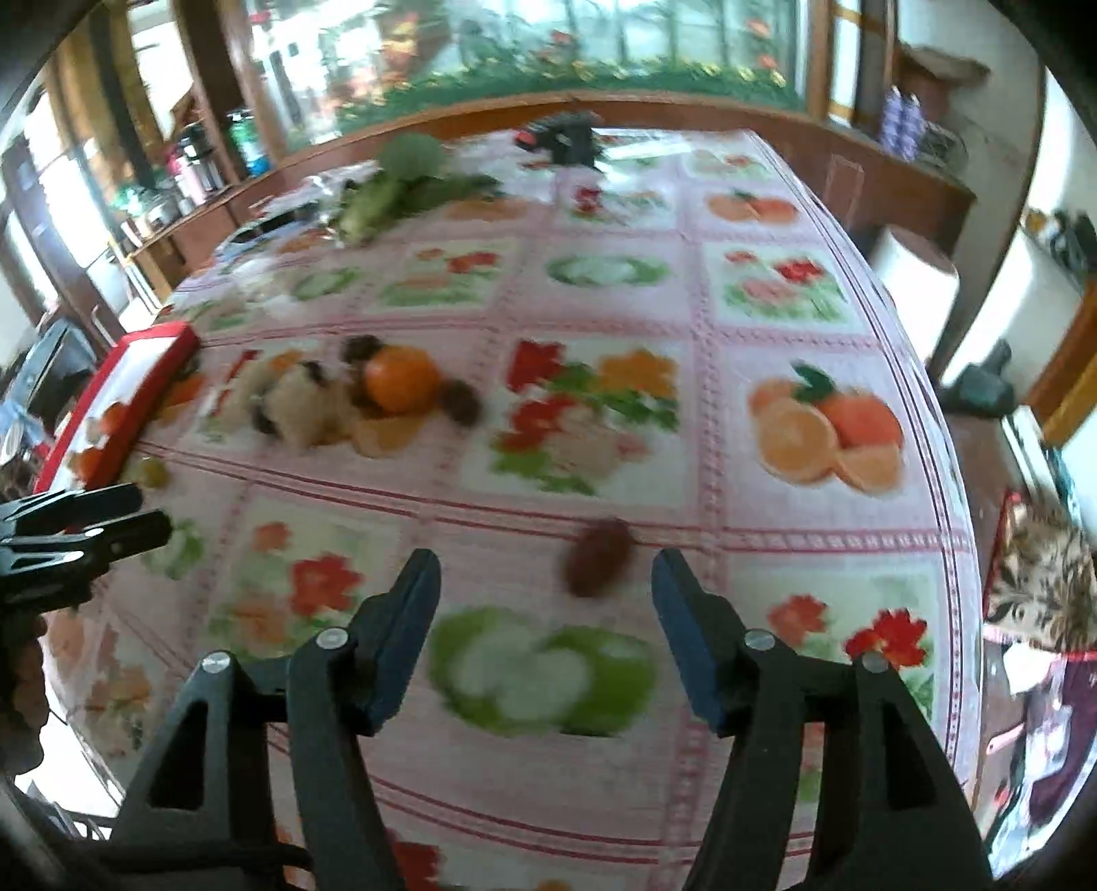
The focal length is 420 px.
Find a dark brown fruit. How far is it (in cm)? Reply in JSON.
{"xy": [596, 561], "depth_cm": 15.6}
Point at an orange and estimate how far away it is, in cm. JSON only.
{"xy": [797, 441], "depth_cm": 16.8}
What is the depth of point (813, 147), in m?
0.789
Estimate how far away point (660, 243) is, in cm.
27.5
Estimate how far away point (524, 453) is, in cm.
18.9
